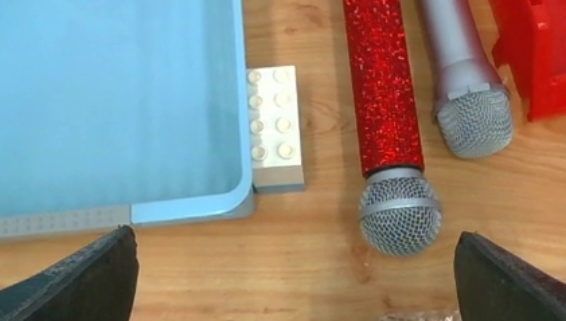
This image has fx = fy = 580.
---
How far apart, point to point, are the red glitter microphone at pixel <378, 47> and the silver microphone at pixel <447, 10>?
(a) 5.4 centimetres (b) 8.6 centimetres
a
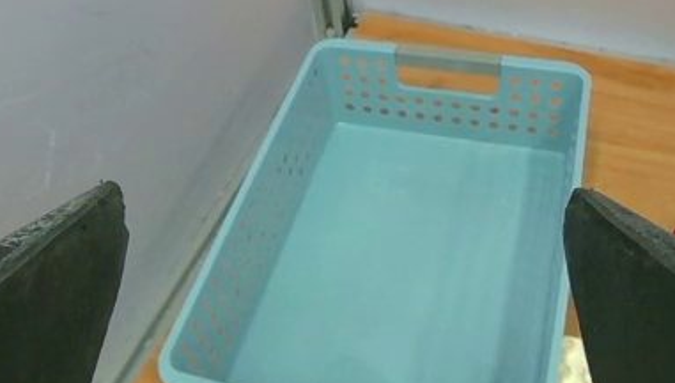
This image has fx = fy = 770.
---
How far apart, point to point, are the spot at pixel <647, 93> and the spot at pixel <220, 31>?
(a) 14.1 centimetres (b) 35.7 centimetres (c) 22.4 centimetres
b
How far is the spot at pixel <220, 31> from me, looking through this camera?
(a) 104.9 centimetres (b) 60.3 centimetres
b
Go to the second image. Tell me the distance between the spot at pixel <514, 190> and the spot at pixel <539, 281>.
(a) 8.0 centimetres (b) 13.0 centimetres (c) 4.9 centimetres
a
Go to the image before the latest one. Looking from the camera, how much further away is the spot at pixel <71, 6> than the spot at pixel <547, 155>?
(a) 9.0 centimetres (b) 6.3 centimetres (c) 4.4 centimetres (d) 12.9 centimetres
b
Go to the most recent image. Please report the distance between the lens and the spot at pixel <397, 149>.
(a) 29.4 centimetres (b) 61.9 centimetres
b
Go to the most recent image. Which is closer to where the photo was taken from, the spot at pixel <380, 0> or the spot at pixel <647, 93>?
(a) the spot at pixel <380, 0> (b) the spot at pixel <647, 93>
b
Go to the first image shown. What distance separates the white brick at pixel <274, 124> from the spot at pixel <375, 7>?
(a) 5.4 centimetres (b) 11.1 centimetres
b
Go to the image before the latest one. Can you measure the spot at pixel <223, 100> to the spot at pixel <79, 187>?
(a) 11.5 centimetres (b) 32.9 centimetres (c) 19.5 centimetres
a
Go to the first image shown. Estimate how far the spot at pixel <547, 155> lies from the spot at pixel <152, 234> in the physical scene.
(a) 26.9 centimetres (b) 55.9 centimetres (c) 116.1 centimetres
a
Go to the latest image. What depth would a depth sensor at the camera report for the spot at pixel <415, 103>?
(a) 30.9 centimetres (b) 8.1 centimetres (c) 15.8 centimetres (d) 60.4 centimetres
d
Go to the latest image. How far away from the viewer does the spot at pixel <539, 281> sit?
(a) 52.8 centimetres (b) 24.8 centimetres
a
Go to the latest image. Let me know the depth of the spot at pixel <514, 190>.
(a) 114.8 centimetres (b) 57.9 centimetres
b
